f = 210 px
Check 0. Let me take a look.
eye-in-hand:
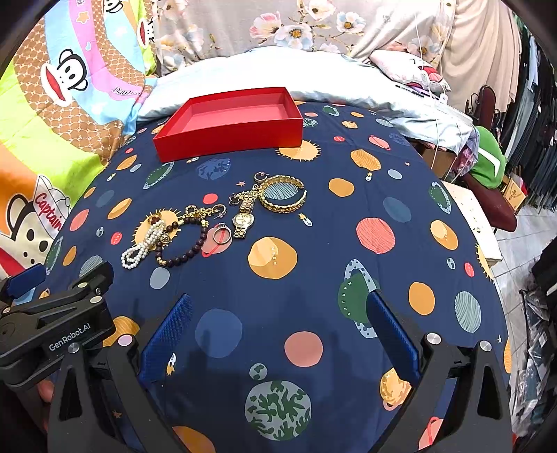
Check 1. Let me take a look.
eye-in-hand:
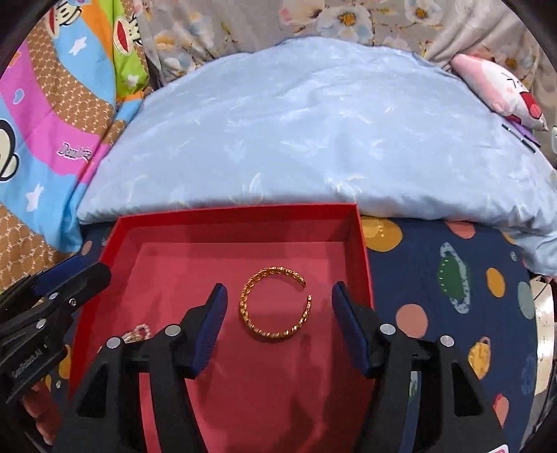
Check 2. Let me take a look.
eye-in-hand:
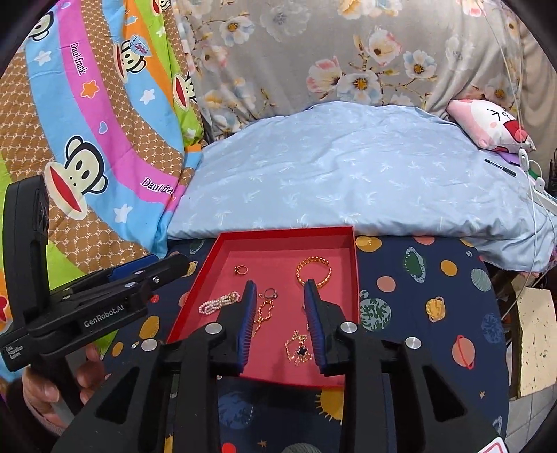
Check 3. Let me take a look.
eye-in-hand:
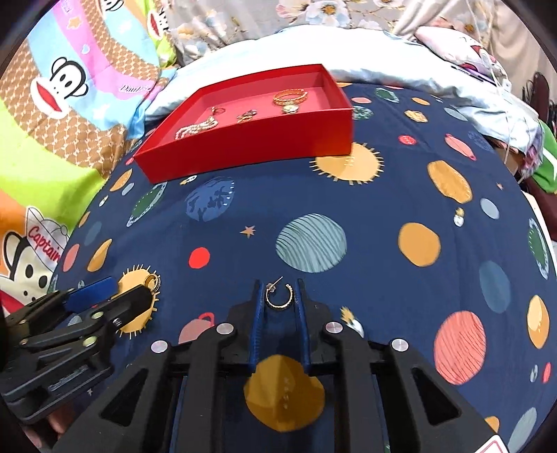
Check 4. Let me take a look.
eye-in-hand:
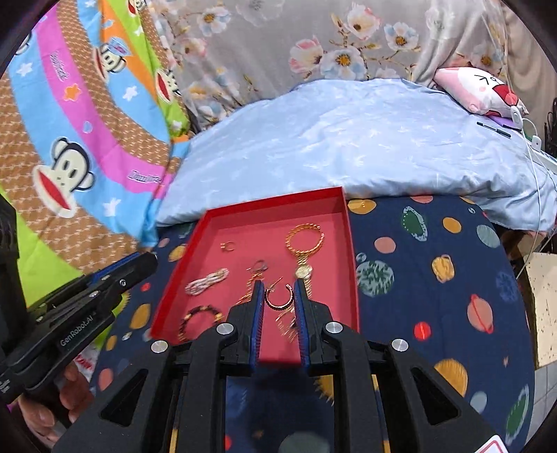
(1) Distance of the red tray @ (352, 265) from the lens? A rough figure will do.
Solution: From the viewpoint of this photo, the red tray @ (352, 265) is 9 inches away.
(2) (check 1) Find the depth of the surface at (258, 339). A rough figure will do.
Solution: From the lens, the surface at (258, 339) is about 6 inches away.
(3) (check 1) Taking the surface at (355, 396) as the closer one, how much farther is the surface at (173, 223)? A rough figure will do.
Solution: Relative to the camera, the surface at (173, 223) is deeper than the surface at (355, 396) by 3 inches.
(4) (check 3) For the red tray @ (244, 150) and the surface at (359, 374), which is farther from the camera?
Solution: Comparing the surface at (359, 374) and the red tray @ (244, 150), the more distant object is the red tray @ (244, 150).
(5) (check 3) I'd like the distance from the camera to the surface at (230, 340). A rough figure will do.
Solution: From where the picture was taken, the surface at (230, 340) is about 3 inches away.
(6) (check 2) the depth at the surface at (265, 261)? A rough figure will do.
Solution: In camera coordinates, the surface at (265, 261) has a depth of 15 inches.
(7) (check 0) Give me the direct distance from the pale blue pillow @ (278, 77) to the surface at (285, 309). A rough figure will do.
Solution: As the crow flies, the pale blue pillow @ (278, 77) to the surface at (285, 309) is 28 inches.
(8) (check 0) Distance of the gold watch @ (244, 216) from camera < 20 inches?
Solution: Yes.
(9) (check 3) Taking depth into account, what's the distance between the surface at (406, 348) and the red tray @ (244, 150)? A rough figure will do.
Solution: Straight-line distance, the surface at (406, 348) to the red tray @ (244, 150): 8 inches.
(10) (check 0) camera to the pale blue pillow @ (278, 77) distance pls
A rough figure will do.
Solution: The pale blue pillow @ (278, 77) lies at roughly 23 inches from the camera.
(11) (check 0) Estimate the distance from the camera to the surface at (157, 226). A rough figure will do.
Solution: The estimated depth of the surface at (157, 226) from the camera is 9 inches.
